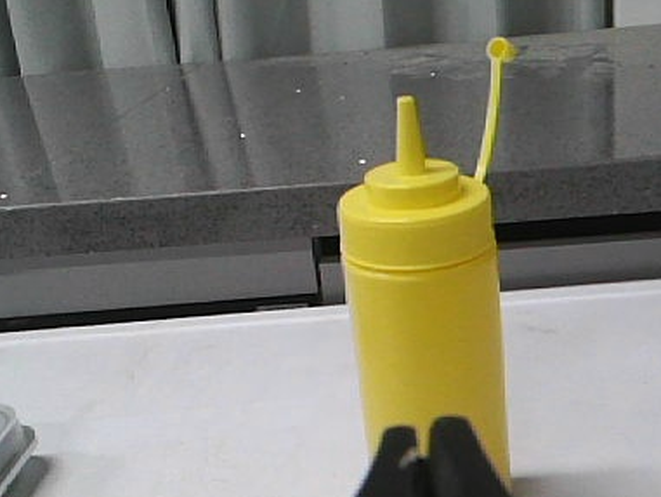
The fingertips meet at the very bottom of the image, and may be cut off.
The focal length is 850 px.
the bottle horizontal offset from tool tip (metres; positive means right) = -0.006
